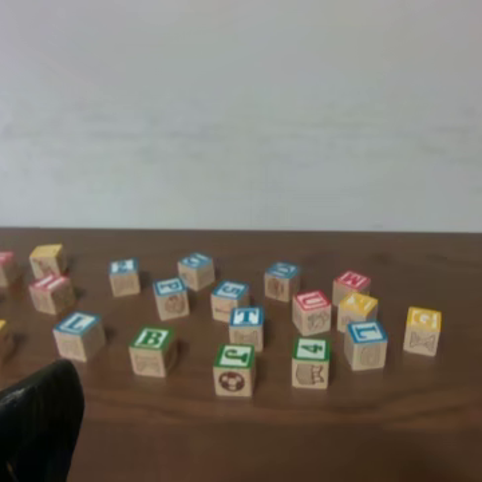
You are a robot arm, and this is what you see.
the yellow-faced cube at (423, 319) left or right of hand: right
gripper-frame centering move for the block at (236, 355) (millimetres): left by 48, then down by 164
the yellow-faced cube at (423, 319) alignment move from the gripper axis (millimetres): right by 119, then down by 164
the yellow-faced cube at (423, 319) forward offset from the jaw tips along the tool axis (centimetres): 26.4
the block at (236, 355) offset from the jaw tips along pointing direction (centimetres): 21.2
